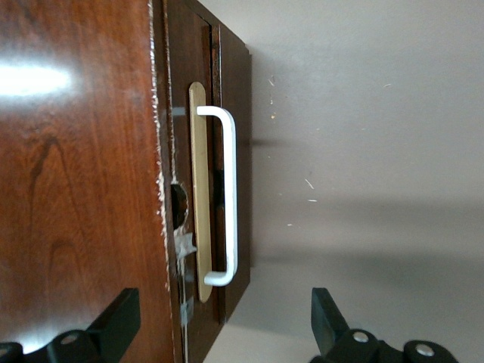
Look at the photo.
* **the handle @ [227, 196] along-axis distance ahead of gripper:** 10 centimeters
* **the drawer @ [227, 151] fingertip range:** 12 centimeters
